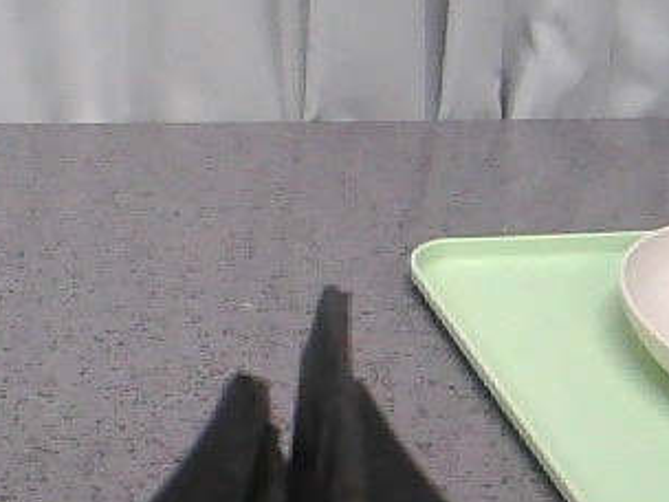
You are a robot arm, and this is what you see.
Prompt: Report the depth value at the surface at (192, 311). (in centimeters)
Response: Its depth is about 53.2 centimeters.

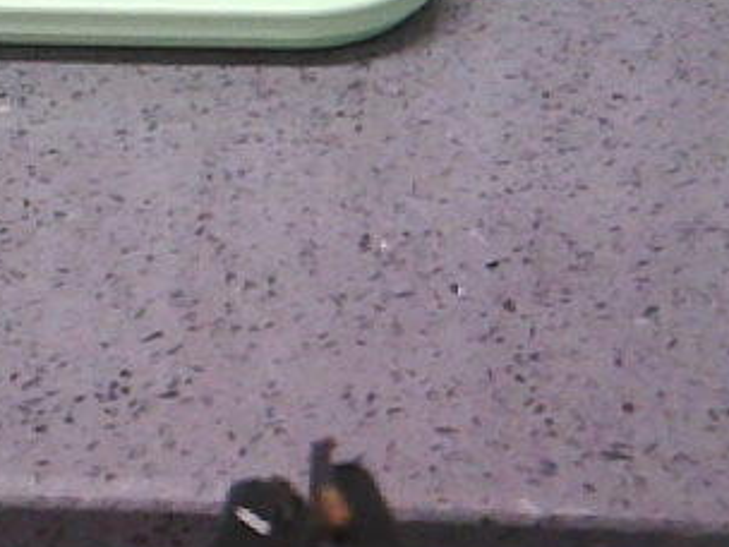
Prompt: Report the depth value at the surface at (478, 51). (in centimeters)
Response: Its depth is about 27.4 centimeters.

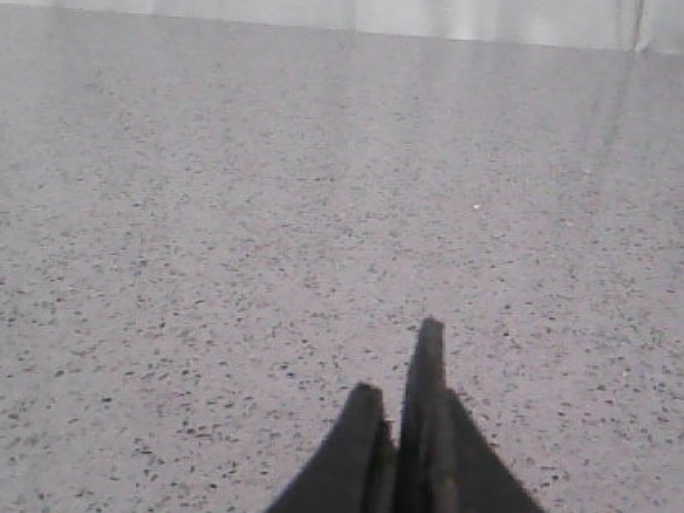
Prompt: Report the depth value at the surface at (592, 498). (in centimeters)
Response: Its depth is about 21.0 centimeters.

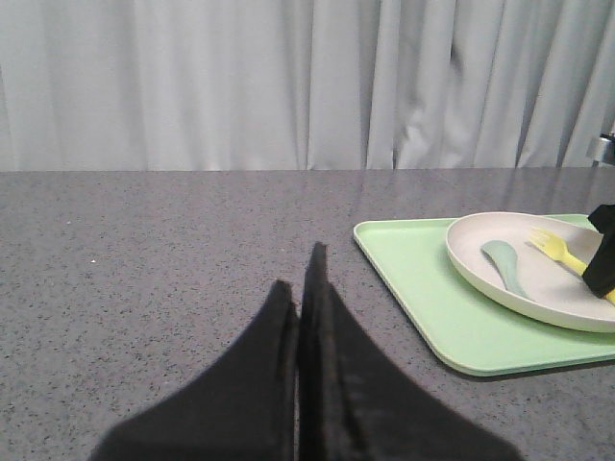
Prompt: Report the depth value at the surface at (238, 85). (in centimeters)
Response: Its depth is about 73.1 centimeters.

